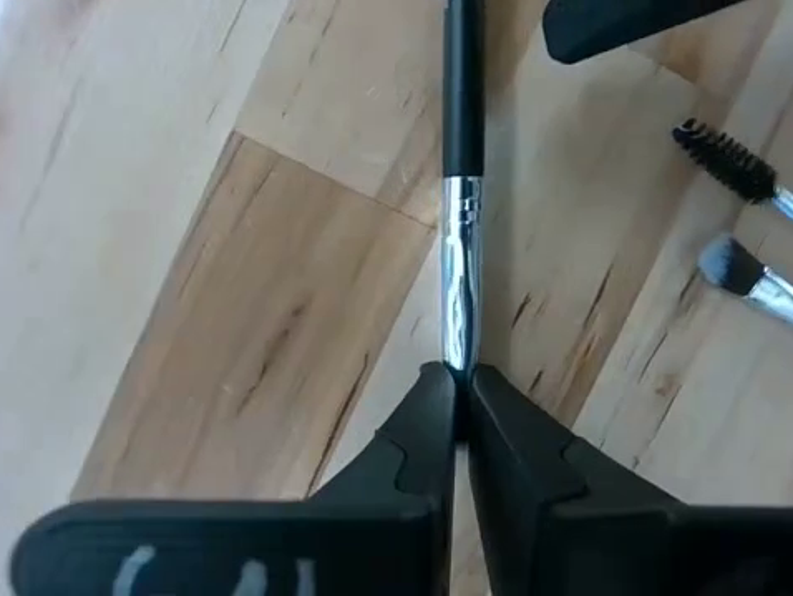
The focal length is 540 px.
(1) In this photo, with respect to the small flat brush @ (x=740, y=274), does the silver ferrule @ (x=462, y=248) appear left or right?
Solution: Left.
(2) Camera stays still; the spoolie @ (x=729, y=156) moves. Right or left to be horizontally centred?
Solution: Left.
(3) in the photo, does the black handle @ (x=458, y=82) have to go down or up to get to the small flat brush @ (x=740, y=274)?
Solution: Down.
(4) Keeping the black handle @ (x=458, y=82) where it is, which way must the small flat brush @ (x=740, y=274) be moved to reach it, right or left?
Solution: Left.
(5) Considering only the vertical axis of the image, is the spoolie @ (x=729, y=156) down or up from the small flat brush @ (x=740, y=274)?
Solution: Up.
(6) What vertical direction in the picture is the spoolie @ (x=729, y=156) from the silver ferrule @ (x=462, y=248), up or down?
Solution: Up.
